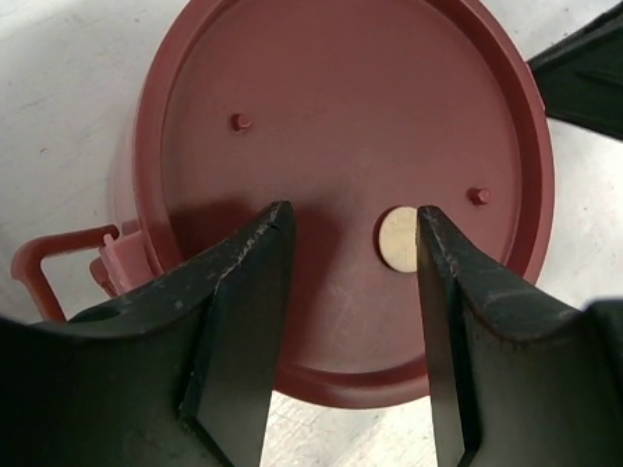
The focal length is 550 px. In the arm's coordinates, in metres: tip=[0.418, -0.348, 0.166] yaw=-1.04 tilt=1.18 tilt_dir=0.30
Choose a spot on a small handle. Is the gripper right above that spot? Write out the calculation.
Small handle: pixel (35, 251)
Spot straight below the gripper: (324, 224)
Gap right in the picture: about -0.076 m
Gap up in the picture: about -0.010 m
Picture right, in the arm's axes = (cos(yaw), sin(yaw)) = (cos(-1.04), sin(-1.04)) = (0.506, -0.862)
Picture up, in the arm's axes = (-sin(yaw), cos(yaw)) = (0.862, 0.506)
Move = gap right * picture right + gap up * picture up = -0.076 * (0.506, -0.862) + (-0.010) * (0.862, 0.506) = (-0.047, 0.060) m
Goal = tip + move = (0.418, -0.348) + (-0.047, 0.060) = (0.371, -0.288) m
Length of the move = sqrt((-0.047)^2 + 0.060^2) = 0.076 m
Lined up (within 0.02 m)? 0.076 >= 0.02, so no
